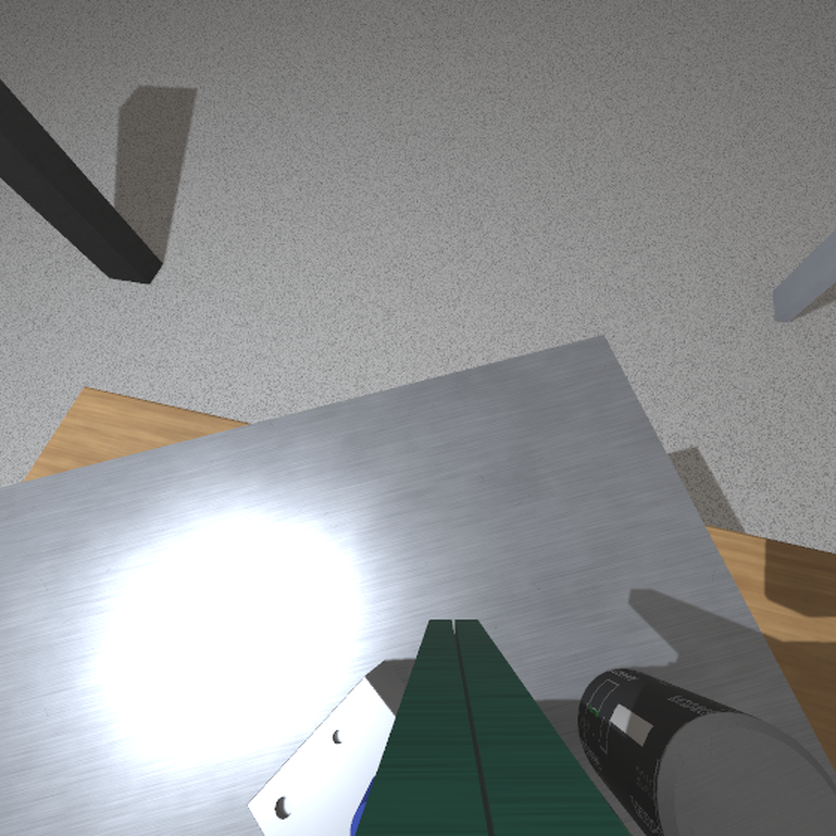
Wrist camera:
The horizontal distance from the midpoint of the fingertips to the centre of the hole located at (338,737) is 3.4 inches.
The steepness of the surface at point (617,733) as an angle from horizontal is 90 degrees.
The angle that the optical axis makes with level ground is 65 degrees.
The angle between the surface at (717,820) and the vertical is 90 degrees.
